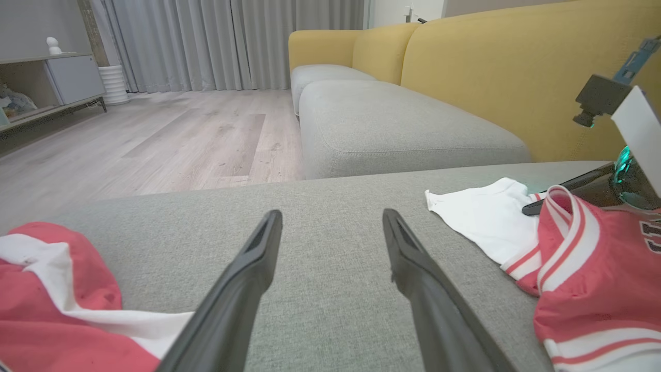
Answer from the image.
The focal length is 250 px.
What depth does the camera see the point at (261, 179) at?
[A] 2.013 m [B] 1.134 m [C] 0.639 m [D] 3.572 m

B

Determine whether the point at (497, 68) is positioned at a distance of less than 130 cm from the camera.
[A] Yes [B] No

A

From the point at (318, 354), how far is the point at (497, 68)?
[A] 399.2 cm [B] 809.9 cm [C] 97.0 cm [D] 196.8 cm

C

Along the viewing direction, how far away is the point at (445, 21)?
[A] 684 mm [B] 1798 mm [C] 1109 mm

C

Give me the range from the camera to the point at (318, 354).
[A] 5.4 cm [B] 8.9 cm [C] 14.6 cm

C

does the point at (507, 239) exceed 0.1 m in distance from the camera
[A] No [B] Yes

B

